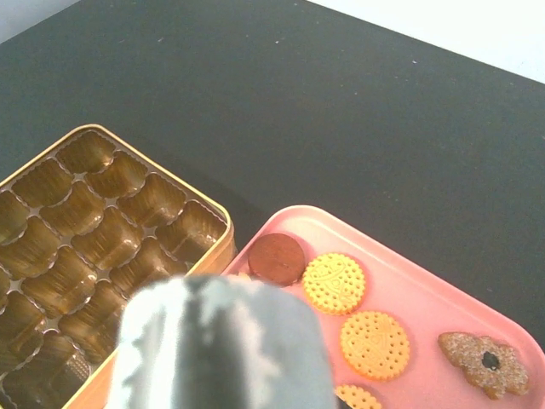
The camera is separated from the spot at pixel x=430, y=229 by 32.3 cm.
The real-world distance between the spot at pixel x=34, y=188 and the spot at pixel x=524, y=390 is approximately 38.2 cm.
The camera depth at the spot at pixel x=259, y=169 is 36.0 cm.
